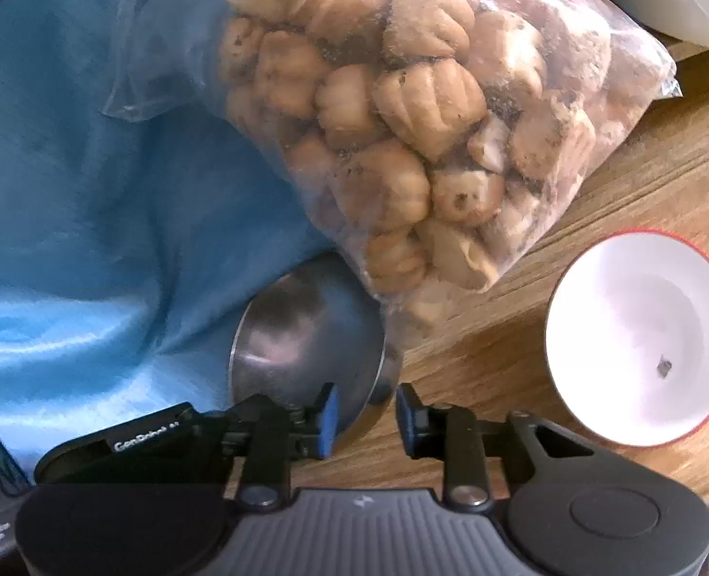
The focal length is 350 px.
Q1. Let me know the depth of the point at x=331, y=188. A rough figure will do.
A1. ~0.12 m.

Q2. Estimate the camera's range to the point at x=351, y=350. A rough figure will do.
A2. ~0.17 m.

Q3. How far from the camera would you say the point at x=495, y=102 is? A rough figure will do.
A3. ~0.08 m.

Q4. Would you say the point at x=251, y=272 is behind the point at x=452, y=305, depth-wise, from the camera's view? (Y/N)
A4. Y.

